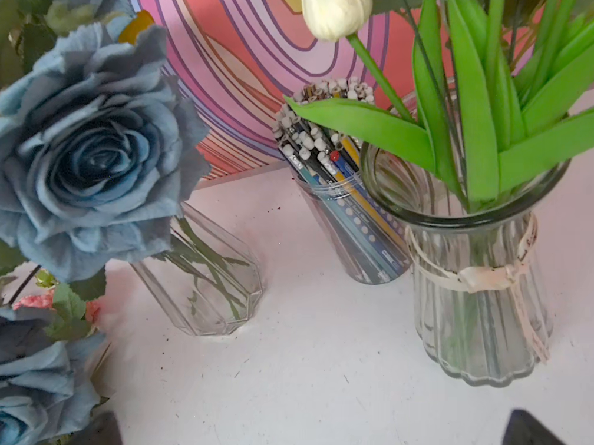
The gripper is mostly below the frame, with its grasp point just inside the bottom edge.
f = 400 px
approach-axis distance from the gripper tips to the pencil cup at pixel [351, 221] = 24 cm
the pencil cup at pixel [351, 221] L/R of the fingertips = right
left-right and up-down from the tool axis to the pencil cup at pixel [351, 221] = right 3 cm; down 8 cm
